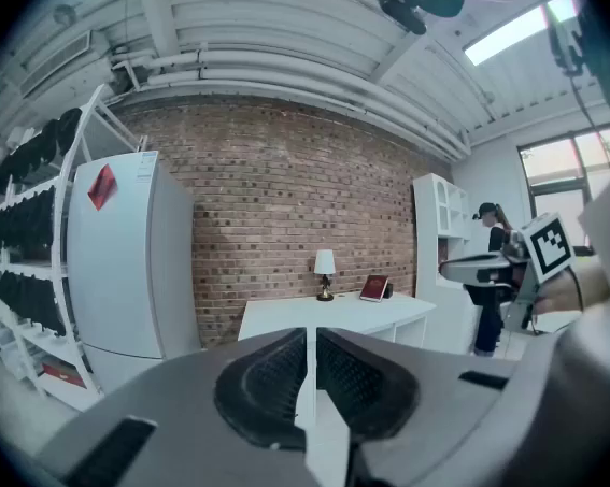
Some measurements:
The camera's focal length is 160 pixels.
Pixel (166, 288) closer than the desk at (335, 312)? Reply YES or NO. -> YES
closer to camera: pixel (449, 300) or pixel (449, 242)? -> Pixel (449, 300)
Please report the distance between the lens and pixel (242, 120). In centimetres, please. No need to be exact. -> 114 centimeters
Please tell me the depth of pixel (166, 278) as seen from the camera. In centimetres, please. No need to be exact. -> 62 centimeters
Is pixel (363, 185) less than 300 centimeters away from where the picture was taken? Reply YES or NO. -> YES
Quick check: how far is pixel (363, 185) from the desk at (335, 312)? In centimetres, please. No need to be exact. -> 117 centimeters
How much is the distance from pixel (166, 288) to pixel (449, 242)? In centimetres, please. No need to be exact. -> 282 centimeters
